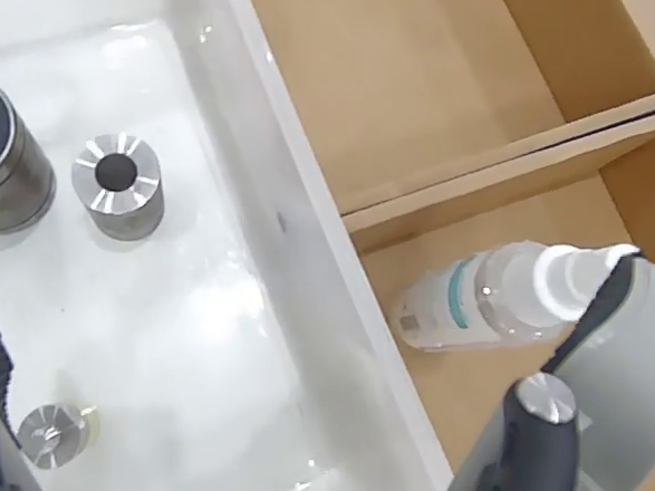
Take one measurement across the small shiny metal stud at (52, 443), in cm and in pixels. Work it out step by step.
Physical span ≈ 2.4 cm
Opposite edges: (50, 469), (57, 404)
Apparent span = √((57 - 50)² + (469 - 404)²) = 65 px
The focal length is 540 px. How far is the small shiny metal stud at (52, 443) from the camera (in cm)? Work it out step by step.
Distance = focal length × physical span / apparent span = 540 × 2.4 / 65 = 19.9 cm
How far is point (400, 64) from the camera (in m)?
0.32
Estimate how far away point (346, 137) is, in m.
0.30
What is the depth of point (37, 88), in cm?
28.9
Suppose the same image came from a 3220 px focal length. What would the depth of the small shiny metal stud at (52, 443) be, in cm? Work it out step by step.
Distance = focal length × physical span / apparent span = 3220 × 2.4 / 65 = 118.9 cm
